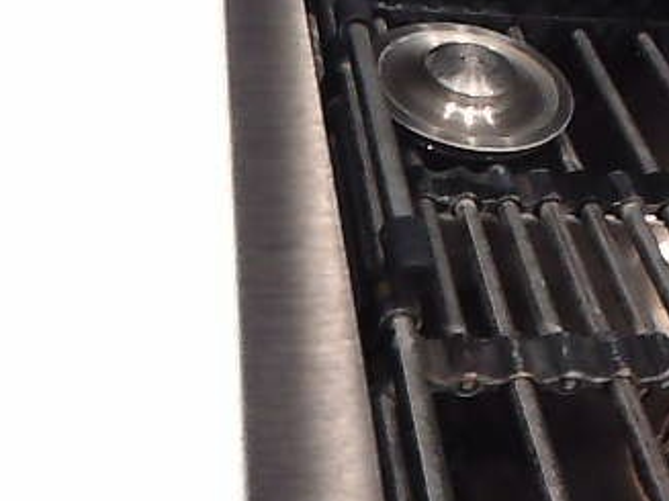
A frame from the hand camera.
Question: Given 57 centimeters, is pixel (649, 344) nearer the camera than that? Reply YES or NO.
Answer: YES

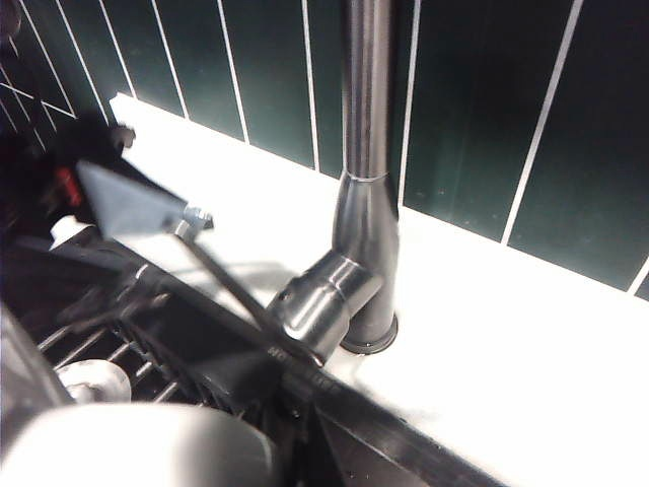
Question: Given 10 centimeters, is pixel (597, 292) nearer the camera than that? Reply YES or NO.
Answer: NO

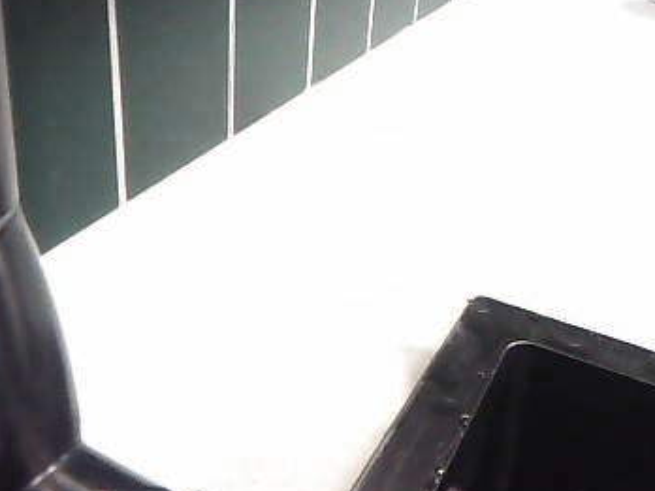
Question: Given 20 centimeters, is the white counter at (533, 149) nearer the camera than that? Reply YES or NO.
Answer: NO

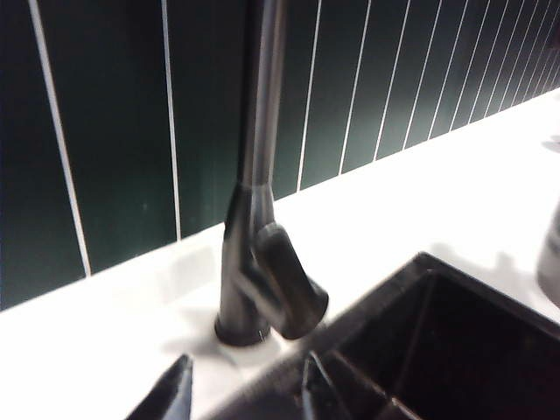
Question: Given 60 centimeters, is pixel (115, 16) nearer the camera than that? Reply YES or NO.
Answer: YES

